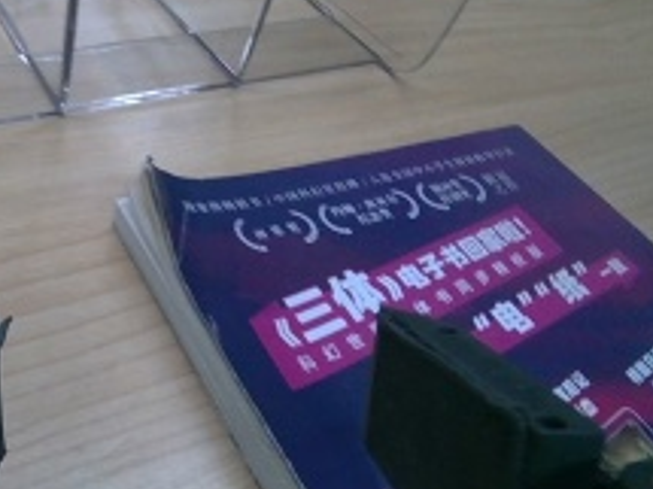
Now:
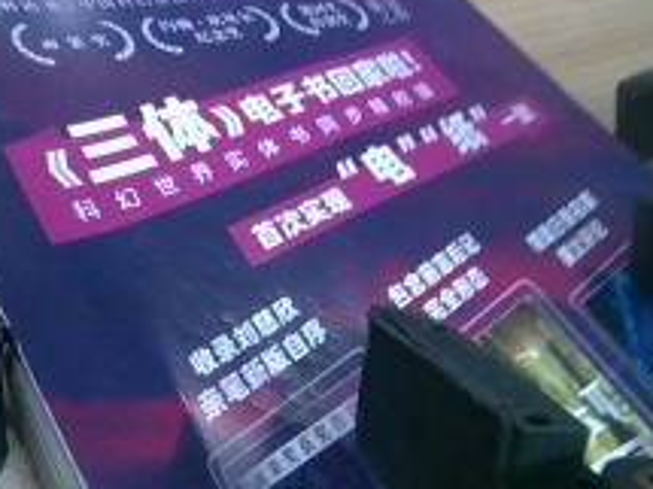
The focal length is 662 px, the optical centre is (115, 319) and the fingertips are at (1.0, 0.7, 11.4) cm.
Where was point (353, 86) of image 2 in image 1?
[479, 252]
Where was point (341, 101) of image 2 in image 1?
[472, 266]
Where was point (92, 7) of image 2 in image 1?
[283, 200]
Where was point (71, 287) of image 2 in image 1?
[309, 420]
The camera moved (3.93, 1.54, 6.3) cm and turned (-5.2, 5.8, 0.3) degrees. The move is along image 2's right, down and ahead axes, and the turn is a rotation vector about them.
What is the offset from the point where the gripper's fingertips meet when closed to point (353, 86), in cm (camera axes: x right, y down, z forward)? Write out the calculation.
In image 1: (479, 252)
Lens distortion: small
Corrected for the turn = (479, 252) rotated by (5.2, -5.8, -0.3) degrees = (400, 194)
Shift in y = 194 − 86 = 108 px
Pixels from centre = 194 − 319 = -125 px
Depth = (focal length × move down − pixels from centre × move ahead) ÷ shift = (662 × 1.54 − (-125) × 6.3) ÷ 108 = (1019.48 − (-787.5)) ÷ 108 = 1806.98 ÷ 108 = 16.7 cm
Right of the camera = (x − centre x) × depth ÷ focal length = (353 − 115) × 16.7 ÷ 662 = 6.0 cm
Down from the camera = (y − centre y) × depth ÷ focal length = (86 − 319) × 16.7 ÷ 662 = -5.9 cm
From the fingertips = (right, down, depth) − fingertips = (6.0, -5.9, 16.7) − (1.0, 0.7, 11.4) = (5.0, -6.6, 5.3) cm
Would the fingertips close on that exact spot? no
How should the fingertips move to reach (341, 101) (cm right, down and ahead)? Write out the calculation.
In image 1: (472, 266)
Lens distortion: small
Corrected for the turn = (472, 266) rotated by (5.2, -5.8, -0.3) degrees = (393, 207)
Shift in y = 207 − 101 = 106 px
Pixels from centre = 207 − 319 = -112 px
Depth = (focal length × move down − pixels from centre × move ahead) ÷ shift = (662 × 1.54 − (-112) × 6.3) ÷ 106 = (1019.48 − (-705.6)) ÷ 106 = 1725.08 ÷ 106 = 16.3 cm
Right of the camera = (x − centre x) × depth ÷ focal length = (341 − 115) × 16.3 ÷ 662 = 5.6 cm
Down from the camera = (y − centre y) × depth ÷ focal length = (101 − 319) × 16.3 ÷ 662 = -5.4 cm
From the fingertips = (right, down, depth) − fingertips = (5.6, -5.4, 16.3) − (1.0, 0.7, 11.4) = (4.6, -6.1, 4.9) cm
Would the fingertips close on that exact spot? no
